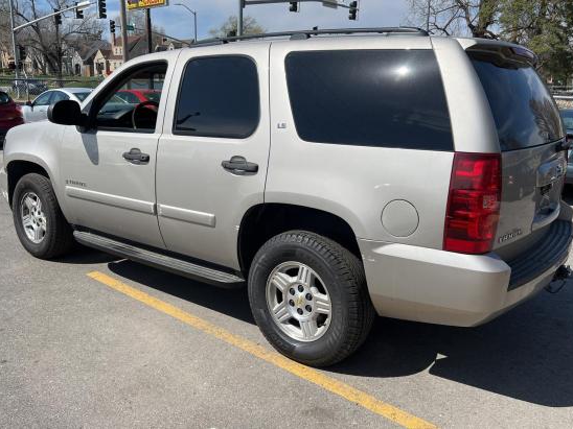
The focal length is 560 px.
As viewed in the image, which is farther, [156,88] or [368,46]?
[156,88]

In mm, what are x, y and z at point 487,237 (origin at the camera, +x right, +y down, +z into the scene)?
(1004, 115, 2755)

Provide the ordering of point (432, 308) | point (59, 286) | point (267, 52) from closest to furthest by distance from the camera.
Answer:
1. point (432, 308)
2. point (267, 52)
3. point (59, 286)

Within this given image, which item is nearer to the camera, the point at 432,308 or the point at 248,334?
the point at 432,308

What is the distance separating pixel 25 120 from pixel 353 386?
1489cm

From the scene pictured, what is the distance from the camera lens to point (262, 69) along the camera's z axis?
347 centimetres

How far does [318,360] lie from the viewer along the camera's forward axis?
10.9 ft

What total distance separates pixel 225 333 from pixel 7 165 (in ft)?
9.72

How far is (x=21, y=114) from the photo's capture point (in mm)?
15157

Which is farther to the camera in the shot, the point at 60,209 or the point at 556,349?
the point at 60,209

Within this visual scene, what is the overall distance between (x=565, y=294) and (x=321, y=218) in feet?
8.37

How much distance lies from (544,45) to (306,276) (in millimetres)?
35733

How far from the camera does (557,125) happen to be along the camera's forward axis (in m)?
3.68

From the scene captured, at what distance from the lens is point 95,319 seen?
13.2ft

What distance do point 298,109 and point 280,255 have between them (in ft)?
2.87

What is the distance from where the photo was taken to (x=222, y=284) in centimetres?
368

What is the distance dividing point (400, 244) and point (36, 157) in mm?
3488

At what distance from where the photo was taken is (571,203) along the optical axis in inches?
341

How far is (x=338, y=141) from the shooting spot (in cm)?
308

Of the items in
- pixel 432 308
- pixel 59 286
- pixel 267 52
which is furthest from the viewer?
pixel 59 286

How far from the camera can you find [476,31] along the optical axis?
34.6 metres

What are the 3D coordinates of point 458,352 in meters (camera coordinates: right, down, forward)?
(1.13, 0.91, 3.64)

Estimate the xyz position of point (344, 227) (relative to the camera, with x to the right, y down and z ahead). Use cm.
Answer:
(34, 7, 329)
